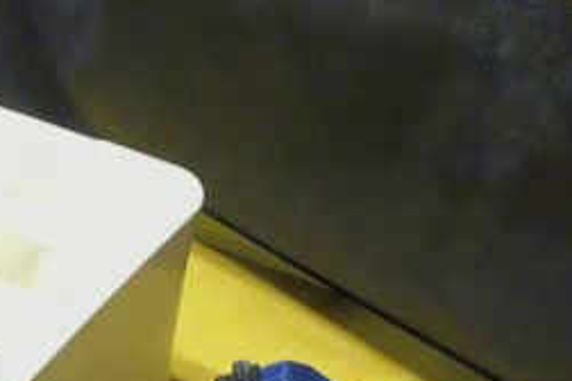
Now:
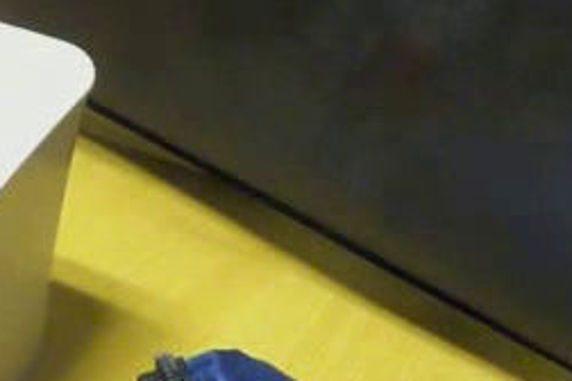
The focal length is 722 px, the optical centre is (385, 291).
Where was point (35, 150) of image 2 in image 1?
[153, 255]
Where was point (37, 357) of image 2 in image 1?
out of view
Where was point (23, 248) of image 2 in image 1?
[143, 342]
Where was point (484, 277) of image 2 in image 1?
out of view
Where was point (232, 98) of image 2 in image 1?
[348, 216]
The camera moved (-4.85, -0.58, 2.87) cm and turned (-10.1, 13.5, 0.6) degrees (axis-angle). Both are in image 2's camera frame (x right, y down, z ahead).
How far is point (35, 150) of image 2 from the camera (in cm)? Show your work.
Same point in image 1: (153, 255)
Lens distortion: too large to triangulate
Depth by eye ≈ 26.9 cm
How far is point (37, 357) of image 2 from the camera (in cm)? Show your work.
Same point in image 1: out of view, so can't triangulate
Depth by eye ≈ 38.8 cm
